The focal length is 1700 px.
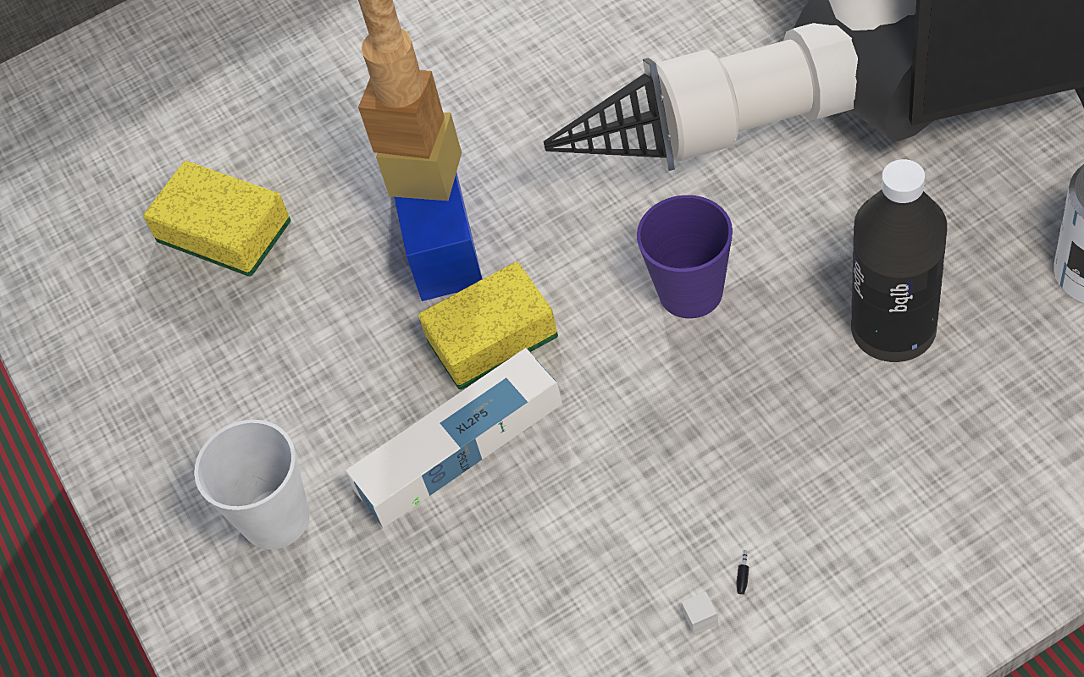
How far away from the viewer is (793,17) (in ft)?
5.210

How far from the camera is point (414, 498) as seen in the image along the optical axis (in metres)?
1.344

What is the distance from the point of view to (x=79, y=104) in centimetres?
165.2

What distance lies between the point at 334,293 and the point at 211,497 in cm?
25.7

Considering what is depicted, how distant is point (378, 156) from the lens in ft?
4.602

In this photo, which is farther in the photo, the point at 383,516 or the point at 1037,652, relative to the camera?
the point at 383,516

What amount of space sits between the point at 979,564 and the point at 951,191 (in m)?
0.351

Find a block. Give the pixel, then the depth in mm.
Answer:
(403, 123), 1362 mm

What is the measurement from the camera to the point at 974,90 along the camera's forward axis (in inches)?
54.46

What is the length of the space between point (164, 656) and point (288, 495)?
161 millimetres

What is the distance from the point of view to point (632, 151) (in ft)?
4.622

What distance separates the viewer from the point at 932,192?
1.455 meters

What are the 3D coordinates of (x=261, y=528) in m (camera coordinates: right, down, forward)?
(-0.216, 0.146, 1.306)

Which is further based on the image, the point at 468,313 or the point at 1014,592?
the point at 468,313

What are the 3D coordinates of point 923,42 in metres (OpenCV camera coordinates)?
(0.298, -0.231, 1.327)

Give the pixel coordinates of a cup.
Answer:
(251, 477)

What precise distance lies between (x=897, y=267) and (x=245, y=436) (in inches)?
20.26

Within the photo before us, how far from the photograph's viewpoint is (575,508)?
133.3 centimetres

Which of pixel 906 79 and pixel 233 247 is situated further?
pixel 233 247
